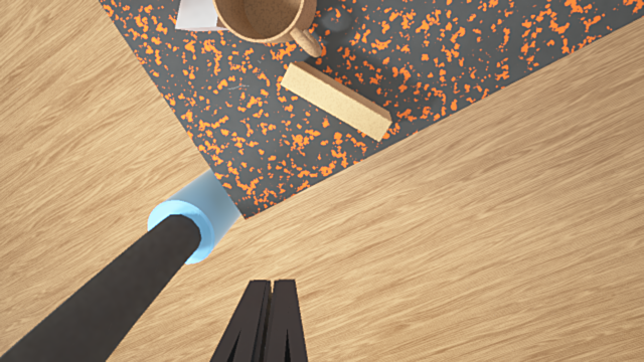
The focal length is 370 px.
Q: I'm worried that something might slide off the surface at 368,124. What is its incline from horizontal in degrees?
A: 0°
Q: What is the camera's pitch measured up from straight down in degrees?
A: 20°
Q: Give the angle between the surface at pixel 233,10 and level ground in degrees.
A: 89°
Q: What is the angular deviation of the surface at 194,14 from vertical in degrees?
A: 53°
